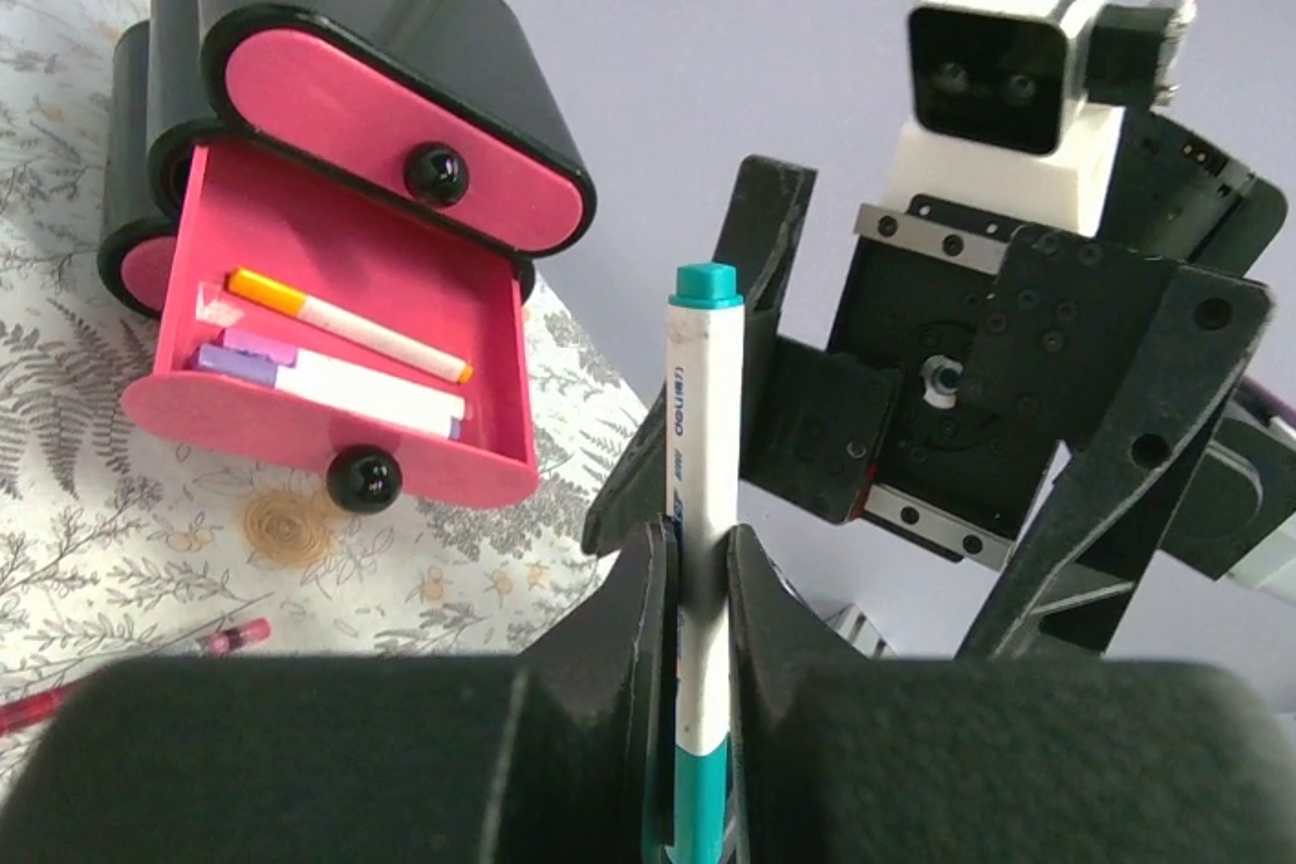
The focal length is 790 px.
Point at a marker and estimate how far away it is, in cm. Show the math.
Location: (253, 286)
Edges: (229, 277), (471, 376)
Span in the image = √((471 − 229)² + (376 − 277)²) = 261 px
True span ≈ 12.2 cm
Distance = focal length × true span / span in the image = 790 × 12.2 / 261 = 36.9 cm
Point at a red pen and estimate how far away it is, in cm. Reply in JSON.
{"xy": [15, 716], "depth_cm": 25.2}
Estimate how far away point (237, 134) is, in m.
0.34
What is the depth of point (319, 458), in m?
0.34
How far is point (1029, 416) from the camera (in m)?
0.21
